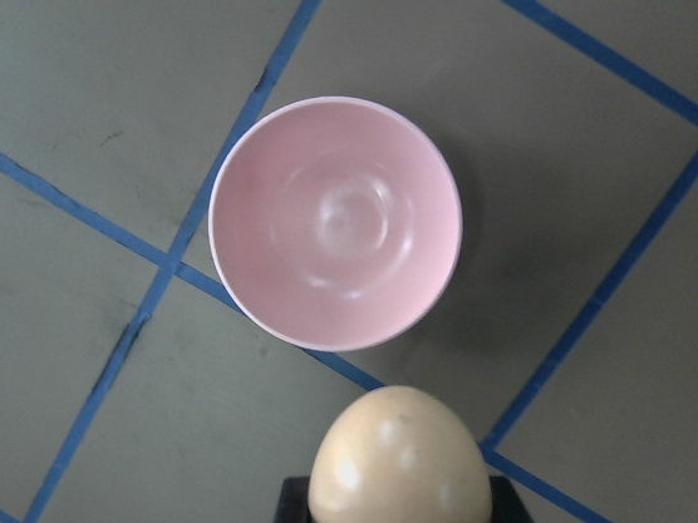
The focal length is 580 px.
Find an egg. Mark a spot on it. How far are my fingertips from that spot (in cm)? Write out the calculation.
Where the fingertips would meet: at (394, 511), depth ~ 16.0 cm
Egg: at (401, 494), depth ~ 13.0 cm
Ahead = object depth - fingertip depth = 13.0 - 16.0 = -3.0 cm
Right of the fingertips ~ -0.1 cm
Down from the fingertips ~ -1.5 cm
Distance = sqrt(ahead**2 + right**2 + down**2) = sqrt((-3.0)**2 + (-0.1)**2 + (-1.5)**2) = 3.4 cm
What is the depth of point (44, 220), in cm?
37.4
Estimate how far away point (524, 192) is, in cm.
34.0
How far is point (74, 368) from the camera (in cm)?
39.2
